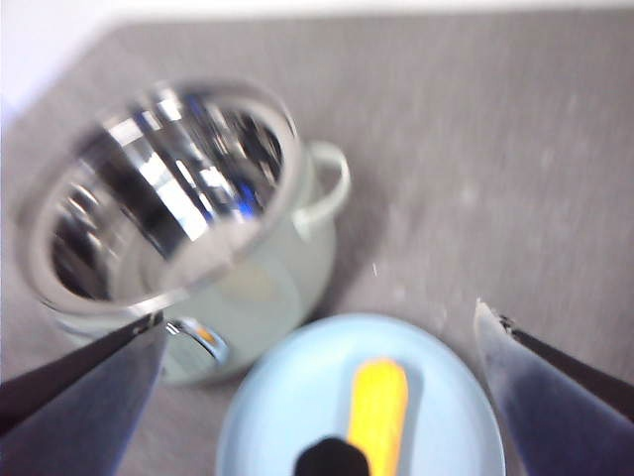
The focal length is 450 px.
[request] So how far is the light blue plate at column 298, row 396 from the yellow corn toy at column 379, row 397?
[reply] approximately 8.0 cm
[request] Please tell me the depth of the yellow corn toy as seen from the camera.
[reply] approximately 31.0 cm
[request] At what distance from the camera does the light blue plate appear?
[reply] approximately 36.1 cm
